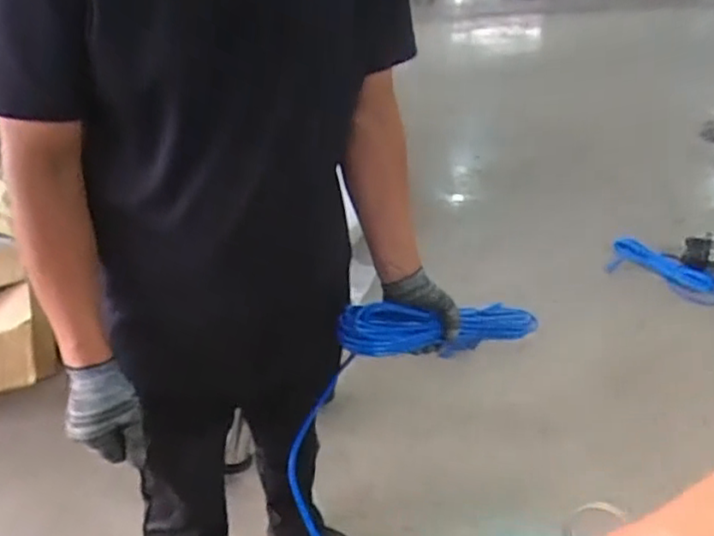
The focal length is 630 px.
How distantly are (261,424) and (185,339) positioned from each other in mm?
252

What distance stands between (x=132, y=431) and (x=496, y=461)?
109.3 cm

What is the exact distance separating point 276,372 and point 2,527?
3.129 ft

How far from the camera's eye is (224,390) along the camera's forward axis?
936 mm

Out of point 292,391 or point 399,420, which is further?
point 399,420

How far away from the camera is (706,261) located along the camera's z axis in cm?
199.5

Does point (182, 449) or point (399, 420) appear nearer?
point (182, 449)

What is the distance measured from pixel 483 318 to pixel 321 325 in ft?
0.819

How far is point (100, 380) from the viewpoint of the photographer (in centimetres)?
70.1

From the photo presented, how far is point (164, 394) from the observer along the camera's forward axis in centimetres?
88.3

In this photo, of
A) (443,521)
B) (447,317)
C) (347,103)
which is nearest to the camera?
(347,103)

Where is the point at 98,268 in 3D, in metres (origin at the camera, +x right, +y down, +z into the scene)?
(-0.293, 0.000, 0.715)

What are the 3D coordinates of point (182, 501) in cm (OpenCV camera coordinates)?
(-26.0, 34.8, 94.2)

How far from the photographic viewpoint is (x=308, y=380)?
99.5 centimetres

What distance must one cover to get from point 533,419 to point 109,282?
1221 mm

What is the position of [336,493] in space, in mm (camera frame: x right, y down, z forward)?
(-48, 513, 1436)

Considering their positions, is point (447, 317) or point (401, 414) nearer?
point (447, 317)

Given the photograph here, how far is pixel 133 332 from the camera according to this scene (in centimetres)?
81.2

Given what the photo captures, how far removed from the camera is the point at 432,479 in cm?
154.4

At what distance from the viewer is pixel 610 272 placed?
200.4cm

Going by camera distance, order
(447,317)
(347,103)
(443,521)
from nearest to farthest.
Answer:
1. (347,103)
2. (447,317)
3. (443,521)

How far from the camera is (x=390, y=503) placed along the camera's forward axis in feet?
4.887

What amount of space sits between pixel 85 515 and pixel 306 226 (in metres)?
1.006
